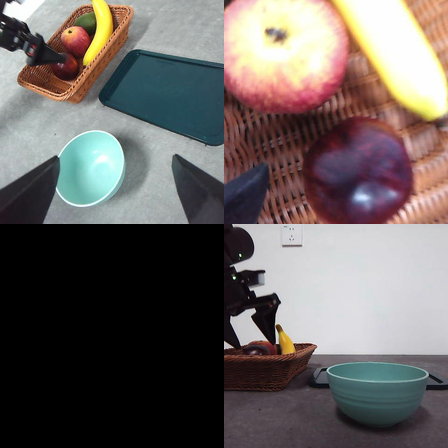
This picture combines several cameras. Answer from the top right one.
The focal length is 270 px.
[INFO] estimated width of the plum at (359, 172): 5.8 centimetres.
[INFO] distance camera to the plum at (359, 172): 12.7 centimetres.
